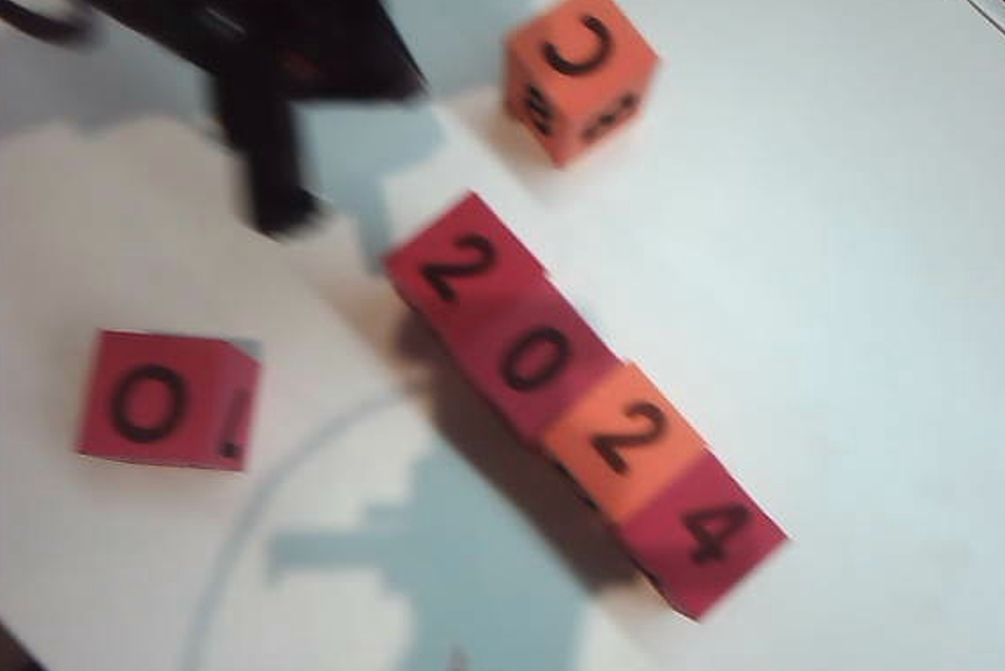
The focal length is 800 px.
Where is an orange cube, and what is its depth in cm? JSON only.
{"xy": [583, 66], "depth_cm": 35.7}
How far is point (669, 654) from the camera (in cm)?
36.7
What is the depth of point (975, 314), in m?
0.404
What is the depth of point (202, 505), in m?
0.363
